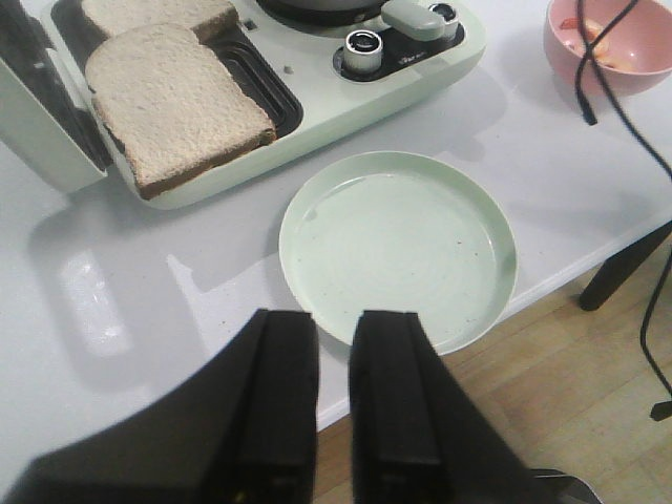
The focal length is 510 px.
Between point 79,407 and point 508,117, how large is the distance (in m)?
0.442

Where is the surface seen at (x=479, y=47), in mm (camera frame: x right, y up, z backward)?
(129, 164, -470)

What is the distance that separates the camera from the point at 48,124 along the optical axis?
0.915 ft

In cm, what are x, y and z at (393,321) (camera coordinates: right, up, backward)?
(1.2, -2.0, -11.0)

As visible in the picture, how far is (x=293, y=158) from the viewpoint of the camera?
431mm

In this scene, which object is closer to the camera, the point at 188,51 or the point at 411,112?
the point at 188,51

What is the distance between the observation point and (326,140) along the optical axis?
1.437 feet

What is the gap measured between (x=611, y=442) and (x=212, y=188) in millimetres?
1109

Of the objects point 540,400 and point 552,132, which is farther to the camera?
point 540,400

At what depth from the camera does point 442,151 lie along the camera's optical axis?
0.482m

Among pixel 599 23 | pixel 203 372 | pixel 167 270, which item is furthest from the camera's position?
pixel 599 23

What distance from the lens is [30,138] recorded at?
27.9 centimetres

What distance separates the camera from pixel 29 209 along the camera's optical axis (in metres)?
0.429

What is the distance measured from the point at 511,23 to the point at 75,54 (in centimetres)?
45.3

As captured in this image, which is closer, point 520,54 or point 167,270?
point 167,270

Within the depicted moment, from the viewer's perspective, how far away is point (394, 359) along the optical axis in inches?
3.74

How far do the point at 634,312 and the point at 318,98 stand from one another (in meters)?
1.188

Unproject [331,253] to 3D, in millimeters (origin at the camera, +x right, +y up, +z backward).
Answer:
(-5, -20, -412)

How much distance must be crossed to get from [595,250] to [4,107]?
0.424 m

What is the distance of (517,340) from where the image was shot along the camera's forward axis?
4.048 feet

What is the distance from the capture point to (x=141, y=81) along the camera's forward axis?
397 mm

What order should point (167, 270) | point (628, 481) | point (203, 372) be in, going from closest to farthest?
point (203, 372)
point (167, 270)
point (628, 481)

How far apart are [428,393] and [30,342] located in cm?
37.3
